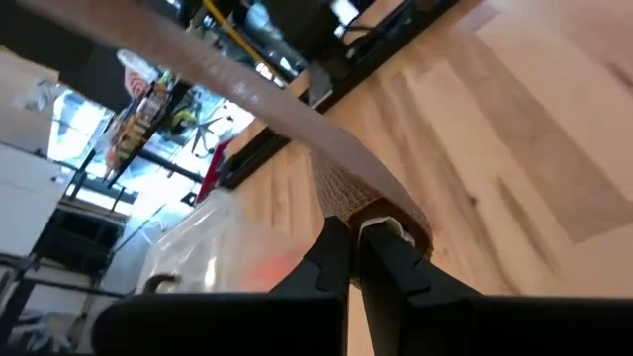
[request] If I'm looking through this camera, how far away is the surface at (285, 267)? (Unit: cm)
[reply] 39.8
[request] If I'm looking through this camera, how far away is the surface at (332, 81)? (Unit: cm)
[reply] 54.4
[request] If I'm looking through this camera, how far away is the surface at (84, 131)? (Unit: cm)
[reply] 361.8
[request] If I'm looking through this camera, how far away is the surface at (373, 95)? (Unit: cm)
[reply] 48.9
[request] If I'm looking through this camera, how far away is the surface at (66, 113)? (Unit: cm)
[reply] 344.2
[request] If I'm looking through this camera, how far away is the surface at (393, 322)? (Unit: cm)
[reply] 6.6
